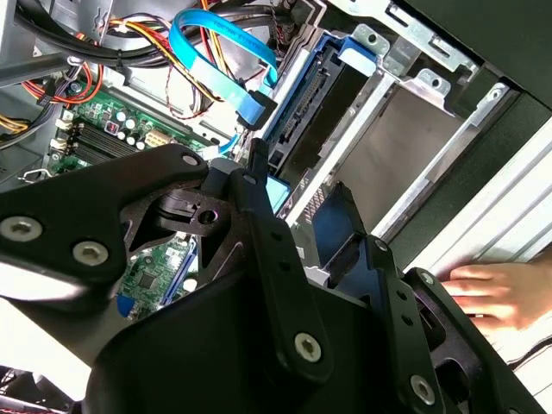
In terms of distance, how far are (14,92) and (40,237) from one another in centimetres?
32.2

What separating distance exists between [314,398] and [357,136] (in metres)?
0.285

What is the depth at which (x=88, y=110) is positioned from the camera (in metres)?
0.299

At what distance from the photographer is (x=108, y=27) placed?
236 mm

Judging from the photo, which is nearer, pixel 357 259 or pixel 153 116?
pixel 357 259

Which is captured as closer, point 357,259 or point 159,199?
point 159,199

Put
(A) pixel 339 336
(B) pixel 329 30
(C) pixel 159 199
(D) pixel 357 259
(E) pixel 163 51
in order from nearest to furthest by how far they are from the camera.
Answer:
(A) pixel 339 336 → (C) pixel 159 199 → (D) pixel 357 259 → (B) pixel 329 30 → (E) pixel 163 51

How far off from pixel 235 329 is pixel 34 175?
0.335 metres

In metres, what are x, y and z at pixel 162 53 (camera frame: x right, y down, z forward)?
(-0.075, -0.102, 0.228)

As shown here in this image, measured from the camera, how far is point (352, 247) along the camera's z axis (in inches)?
4.95

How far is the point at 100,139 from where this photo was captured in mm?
306

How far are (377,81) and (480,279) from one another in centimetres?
32.3

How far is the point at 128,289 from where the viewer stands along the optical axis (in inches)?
15.82

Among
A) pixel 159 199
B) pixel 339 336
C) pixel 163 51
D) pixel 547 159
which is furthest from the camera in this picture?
pixel 547 159

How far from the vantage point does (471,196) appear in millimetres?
163

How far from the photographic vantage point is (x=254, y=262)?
0.271ft

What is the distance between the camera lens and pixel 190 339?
0.209ft

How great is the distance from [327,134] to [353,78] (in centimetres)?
2.9

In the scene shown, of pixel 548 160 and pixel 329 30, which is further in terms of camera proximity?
pixel 548 160

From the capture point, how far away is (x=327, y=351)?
66 millimetres

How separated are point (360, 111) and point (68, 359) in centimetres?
14.9

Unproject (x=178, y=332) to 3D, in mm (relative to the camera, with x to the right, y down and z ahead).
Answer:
(-18, 24, 64)

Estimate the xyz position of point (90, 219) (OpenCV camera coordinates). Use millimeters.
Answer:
(-38, 3, 70)
